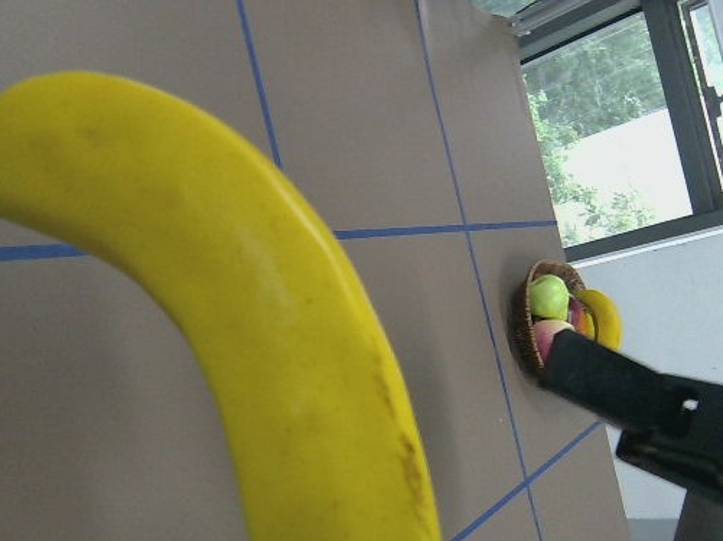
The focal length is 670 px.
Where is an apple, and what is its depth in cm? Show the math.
Pixel: (549, 292)
Edges: (549, 274), (549, 318)
Apparent size = 318 - 274 = 44 px
True size ≈ 7.0 cm
Distance from the camera = focal length × true size / apparent size = 670 × 7.0 / 44 = 106.6 cm
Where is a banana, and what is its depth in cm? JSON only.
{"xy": [103, 162], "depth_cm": 14.2}
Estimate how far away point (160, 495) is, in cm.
53.1
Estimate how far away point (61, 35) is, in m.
0.53
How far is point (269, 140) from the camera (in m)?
0.70
